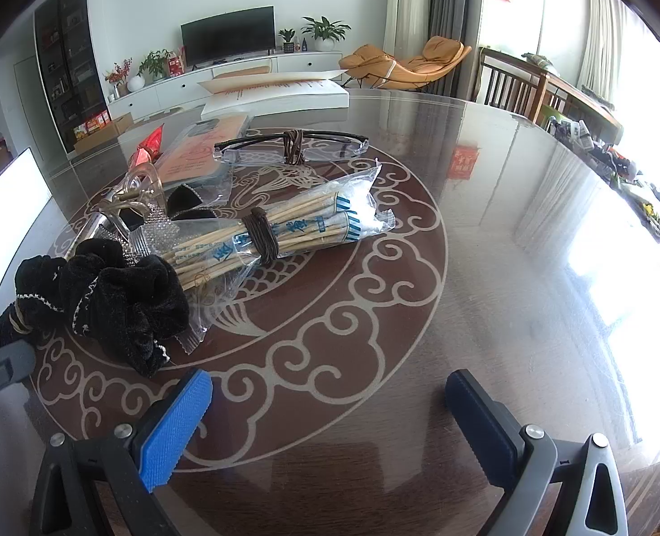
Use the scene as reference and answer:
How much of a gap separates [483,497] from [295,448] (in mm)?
87

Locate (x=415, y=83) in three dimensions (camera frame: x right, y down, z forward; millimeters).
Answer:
(602, -1317, 1572)

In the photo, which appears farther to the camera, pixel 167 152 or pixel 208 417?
pixel 167 152

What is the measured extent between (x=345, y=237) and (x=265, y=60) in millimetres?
2679

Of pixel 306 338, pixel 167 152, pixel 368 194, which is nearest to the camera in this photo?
pixel 306 338

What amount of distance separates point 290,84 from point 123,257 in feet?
1.24

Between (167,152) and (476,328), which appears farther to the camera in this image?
(167,152)

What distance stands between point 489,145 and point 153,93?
9.757 feet

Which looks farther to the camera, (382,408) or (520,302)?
(520,302)

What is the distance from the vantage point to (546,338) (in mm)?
124

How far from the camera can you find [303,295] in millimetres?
143

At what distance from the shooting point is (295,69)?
208.1cm

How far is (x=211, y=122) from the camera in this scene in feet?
0.98

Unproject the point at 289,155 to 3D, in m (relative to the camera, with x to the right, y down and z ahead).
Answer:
(-0.034, -0.097, 0.224)

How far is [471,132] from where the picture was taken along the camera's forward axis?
0.33m

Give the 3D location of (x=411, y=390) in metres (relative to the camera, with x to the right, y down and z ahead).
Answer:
(0.036, 0.053, 0.110)

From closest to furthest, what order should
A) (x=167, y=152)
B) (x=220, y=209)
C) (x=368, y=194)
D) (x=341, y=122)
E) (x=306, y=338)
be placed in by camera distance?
(x=306, y=338) < (x=368, y=194) < (x=220, y=209) < (x=167, y=152) < (x=341, y=122)

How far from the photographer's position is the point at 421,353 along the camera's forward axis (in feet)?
0.40

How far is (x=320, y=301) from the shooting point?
14.0 cm

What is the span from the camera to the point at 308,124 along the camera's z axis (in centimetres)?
30.3

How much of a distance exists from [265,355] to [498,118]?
0.58m

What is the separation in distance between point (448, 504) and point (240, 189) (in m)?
0.24

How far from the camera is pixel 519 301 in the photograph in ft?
0.46
